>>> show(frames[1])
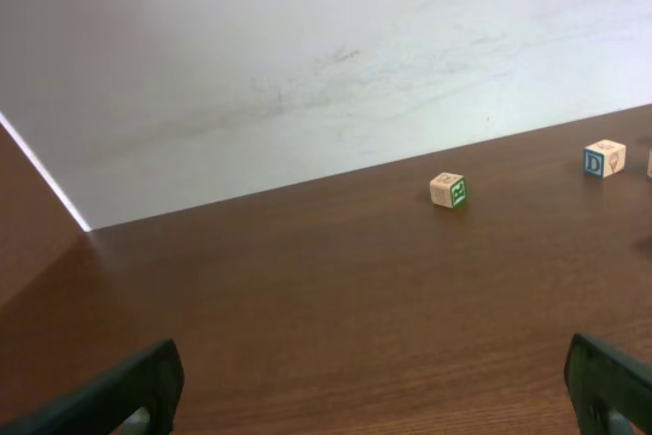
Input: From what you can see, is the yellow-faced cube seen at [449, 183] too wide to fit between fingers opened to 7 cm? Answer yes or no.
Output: no
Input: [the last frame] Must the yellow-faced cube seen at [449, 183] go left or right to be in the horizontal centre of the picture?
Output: left
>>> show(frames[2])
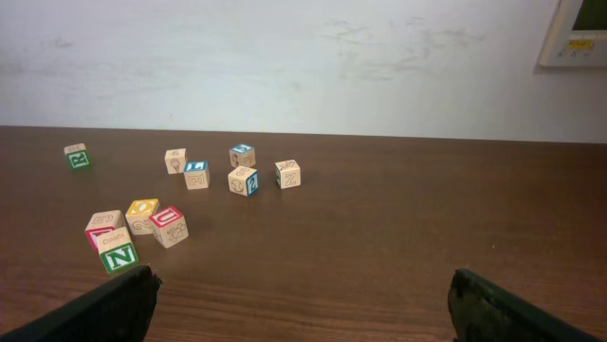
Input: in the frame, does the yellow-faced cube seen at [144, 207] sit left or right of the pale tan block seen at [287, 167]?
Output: left
